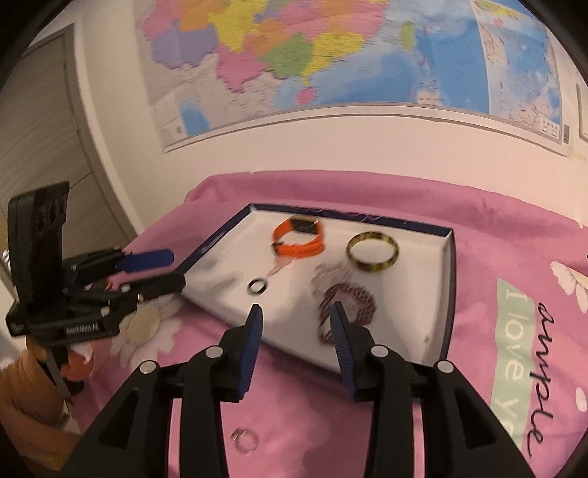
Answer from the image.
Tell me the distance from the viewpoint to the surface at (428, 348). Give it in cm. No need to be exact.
It's 15 cm away.
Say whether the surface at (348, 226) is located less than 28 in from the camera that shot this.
yes
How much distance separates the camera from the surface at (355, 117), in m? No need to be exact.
I'd estimate 0.28 m.
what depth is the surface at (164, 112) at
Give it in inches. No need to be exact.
Close to 18 in.
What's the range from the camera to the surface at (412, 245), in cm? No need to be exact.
Its depth is about 24 cm.
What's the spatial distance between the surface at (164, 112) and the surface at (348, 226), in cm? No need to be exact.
I get 60 cm.
